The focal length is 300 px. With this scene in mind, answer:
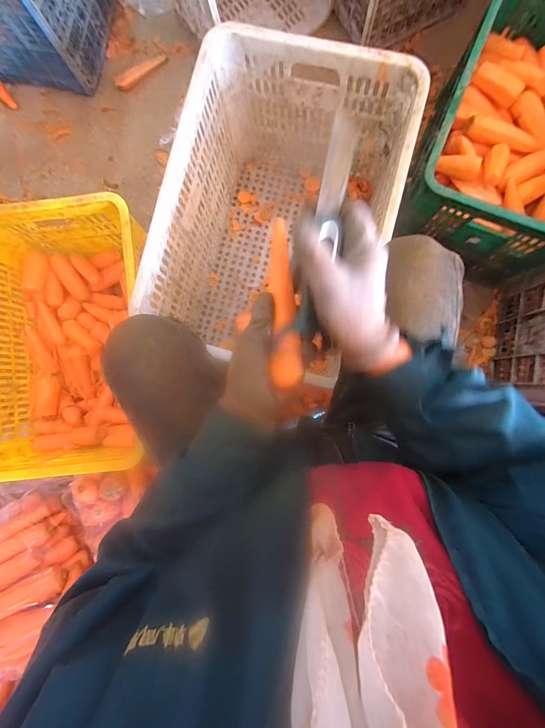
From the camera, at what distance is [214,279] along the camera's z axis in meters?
0.86

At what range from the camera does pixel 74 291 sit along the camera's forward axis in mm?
792

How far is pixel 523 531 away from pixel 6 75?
165.3 centimetres

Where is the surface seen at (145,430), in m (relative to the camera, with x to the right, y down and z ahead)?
(-0.175, 0.091, 0.412)

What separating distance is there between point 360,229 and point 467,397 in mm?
162

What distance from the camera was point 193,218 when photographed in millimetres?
684

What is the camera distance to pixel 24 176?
971mm

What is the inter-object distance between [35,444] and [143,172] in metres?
0.84

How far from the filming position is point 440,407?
0.817ft

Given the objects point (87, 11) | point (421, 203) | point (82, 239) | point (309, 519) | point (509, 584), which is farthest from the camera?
point (87, 11)

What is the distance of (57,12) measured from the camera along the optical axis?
31.99 inches

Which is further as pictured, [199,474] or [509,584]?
[199,474]

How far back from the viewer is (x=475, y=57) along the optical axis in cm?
61.5

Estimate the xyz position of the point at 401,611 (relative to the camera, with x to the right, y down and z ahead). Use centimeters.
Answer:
(5.5, 10.5, 12.8)

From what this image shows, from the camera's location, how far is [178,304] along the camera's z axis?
726mm

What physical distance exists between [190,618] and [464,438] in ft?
0.78

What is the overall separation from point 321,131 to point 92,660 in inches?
38.52

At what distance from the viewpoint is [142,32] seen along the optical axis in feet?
3.27

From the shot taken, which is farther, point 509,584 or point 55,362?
point 55,362

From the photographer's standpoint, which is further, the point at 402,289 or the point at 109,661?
the point at 402,289

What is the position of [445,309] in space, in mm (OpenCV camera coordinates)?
(228, -71, 396)

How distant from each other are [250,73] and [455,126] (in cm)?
49.3

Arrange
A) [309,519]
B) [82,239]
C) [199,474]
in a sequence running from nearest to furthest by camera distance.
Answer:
[309,519] → [199,474] → [82,239]
